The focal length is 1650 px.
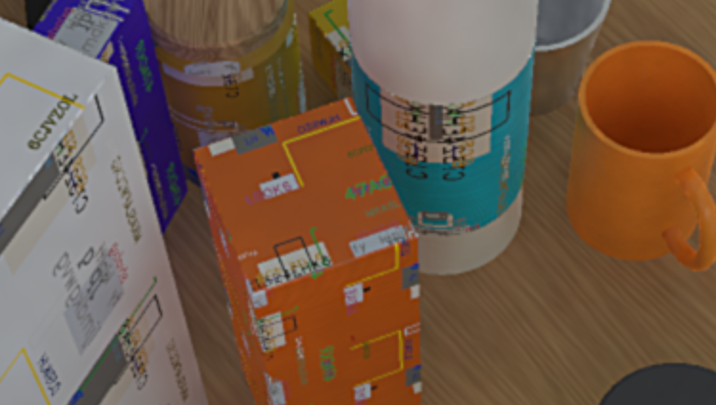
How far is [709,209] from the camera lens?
0.811 metres

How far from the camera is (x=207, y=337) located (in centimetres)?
87.7

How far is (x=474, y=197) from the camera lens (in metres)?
0.832

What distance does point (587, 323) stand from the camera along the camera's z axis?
34.31 inches

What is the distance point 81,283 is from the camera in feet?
2.125

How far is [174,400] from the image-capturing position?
0.794 meters

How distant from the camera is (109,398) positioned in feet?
2.360

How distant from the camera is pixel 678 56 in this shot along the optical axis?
2.779 ft

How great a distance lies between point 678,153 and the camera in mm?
810
